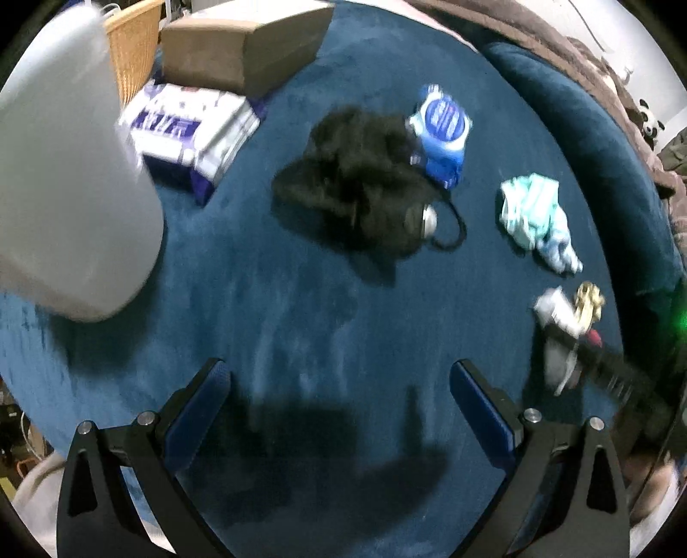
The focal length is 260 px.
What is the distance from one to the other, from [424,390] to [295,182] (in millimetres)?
147

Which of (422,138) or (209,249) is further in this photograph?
(422,138)

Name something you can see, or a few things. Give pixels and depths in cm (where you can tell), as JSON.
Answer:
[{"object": "brown box", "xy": [244, 47]}, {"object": "orange basket", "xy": [128, 43]}, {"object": "white cylinder", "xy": [64, 184]}, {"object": "blue cushion", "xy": [601, 142]}, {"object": "purple tissue pack", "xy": [193, 128], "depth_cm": 12.8}]

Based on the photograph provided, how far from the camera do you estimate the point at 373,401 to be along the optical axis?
0.140 metres

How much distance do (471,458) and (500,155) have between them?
32.0 centimetres

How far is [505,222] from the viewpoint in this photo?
0.670 feet

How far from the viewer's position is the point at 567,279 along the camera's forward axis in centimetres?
22.9

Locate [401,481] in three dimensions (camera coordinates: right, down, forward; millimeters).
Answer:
(36, 122, 128)

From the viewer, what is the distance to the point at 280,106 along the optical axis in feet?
0.596

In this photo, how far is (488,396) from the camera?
0.244 ft

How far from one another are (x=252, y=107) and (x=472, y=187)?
8.01 inches

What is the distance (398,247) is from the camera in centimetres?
13.1

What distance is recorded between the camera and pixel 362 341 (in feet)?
0.489

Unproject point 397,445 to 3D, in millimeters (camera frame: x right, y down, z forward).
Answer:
(33, 95, 135)

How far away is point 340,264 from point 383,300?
1.35 inches

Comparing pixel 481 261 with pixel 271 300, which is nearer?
pixel 271 300

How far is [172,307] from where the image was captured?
123mm

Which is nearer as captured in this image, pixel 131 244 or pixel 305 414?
pixel 131 244
